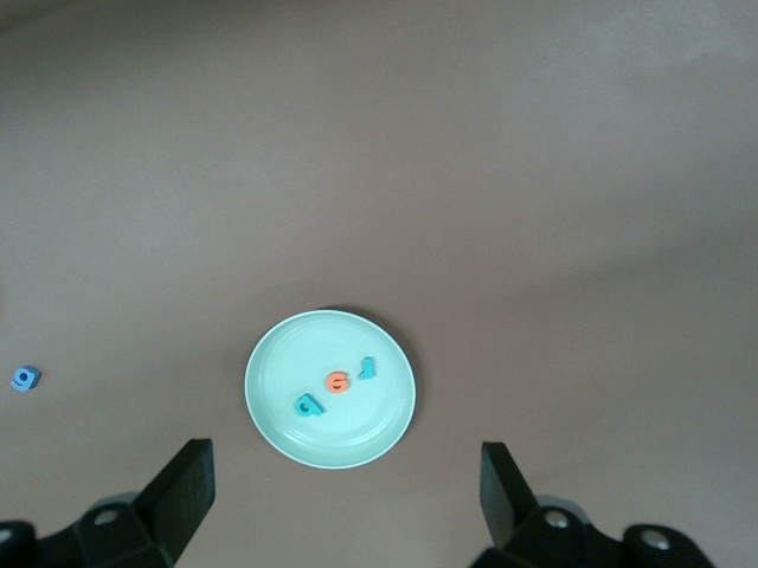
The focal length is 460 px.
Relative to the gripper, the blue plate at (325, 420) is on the left.
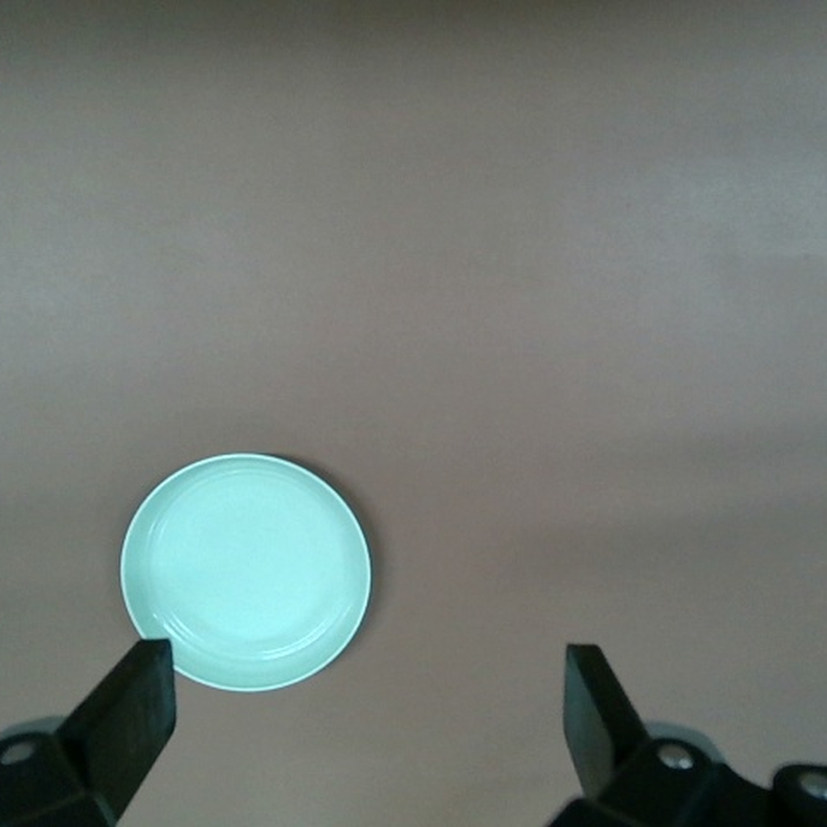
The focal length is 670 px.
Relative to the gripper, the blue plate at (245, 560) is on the left.
